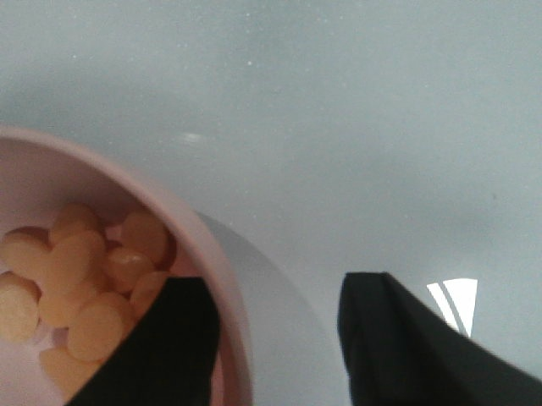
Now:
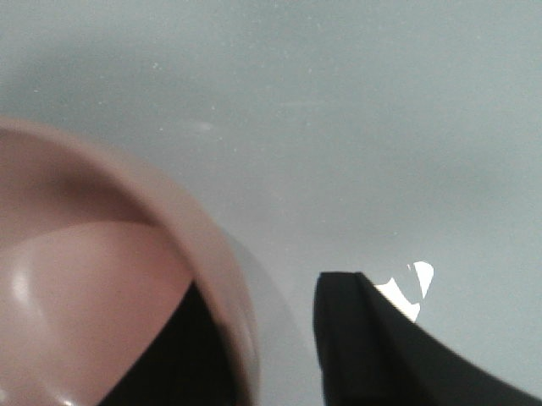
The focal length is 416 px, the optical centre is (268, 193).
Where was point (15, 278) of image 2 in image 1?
out of view
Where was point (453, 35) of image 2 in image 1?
out of view
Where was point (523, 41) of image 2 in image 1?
out of view
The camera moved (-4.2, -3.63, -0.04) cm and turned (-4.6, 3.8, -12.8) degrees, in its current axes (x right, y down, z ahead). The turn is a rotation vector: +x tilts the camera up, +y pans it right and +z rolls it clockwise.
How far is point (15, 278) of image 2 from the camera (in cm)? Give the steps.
Same point in image 1: out of view, so can't triangulate
Estimated depth ≈ 15.5 cm
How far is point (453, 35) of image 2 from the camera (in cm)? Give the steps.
Same point in image 1: out of view, so can't triangulate
Estimated depth ≈ 14.2 cm
